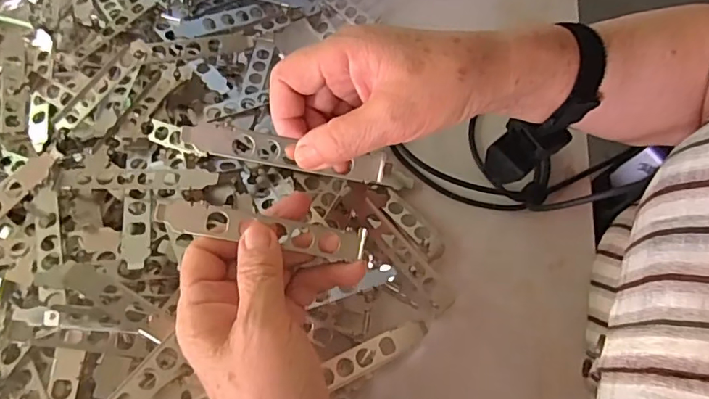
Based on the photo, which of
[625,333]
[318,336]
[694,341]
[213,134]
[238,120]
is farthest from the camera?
[238,120]

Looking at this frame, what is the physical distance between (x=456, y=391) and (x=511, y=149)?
179 millimetres

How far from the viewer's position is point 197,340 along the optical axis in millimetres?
261

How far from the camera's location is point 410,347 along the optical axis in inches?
14.59

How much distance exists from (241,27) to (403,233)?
0.26 meters

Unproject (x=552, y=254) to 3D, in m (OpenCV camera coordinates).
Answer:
(0.157, 0.044, 0.404)

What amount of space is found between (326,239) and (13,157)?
283 millimetres

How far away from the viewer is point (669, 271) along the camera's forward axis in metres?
0.24

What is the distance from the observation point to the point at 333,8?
520 mm

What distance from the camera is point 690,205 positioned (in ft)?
0.81

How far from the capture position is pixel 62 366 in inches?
12.46

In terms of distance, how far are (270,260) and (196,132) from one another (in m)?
0.09

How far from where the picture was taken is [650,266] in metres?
0.25

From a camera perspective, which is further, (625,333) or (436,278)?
(436,278)

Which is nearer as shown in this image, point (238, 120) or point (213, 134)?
point (213, 134)

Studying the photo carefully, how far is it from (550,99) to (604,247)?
12.7 cm

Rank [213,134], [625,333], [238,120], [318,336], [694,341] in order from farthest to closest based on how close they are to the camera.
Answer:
1. [238,120]
2. [318,336]
3. [213,134]
4. [625,333]
5. [694,341]

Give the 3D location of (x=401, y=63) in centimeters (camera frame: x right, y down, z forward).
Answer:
(2.5, -7.3, 27.3)

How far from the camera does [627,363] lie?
0.801ft

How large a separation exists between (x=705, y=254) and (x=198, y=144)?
270 mm

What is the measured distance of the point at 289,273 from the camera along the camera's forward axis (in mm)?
314

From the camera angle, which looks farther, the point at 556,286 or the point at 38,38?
the point at 38,38

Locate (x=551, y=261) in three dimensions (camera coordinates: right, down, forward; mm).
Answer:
(155, 49, 400)
